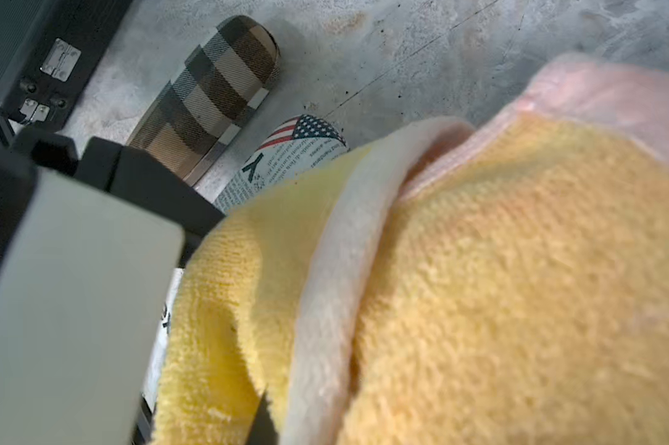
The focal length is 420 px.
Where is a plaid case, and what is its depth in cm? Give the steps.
Pixel: (207, 104)
Edge pixels: (178, 72), (244, 124)
Size in the image = sqrt((244 - 178)**2 + (124 - 72)**2) = 84 px
Real size ~ 5.8 cm
Depth = focal length * real size / size in the image = 420 * 5.8 / 84 = 29.0 cm
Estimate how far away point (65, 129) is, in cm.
43.2
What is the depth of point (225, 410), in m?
0.094
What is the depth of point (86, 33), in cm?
41.1
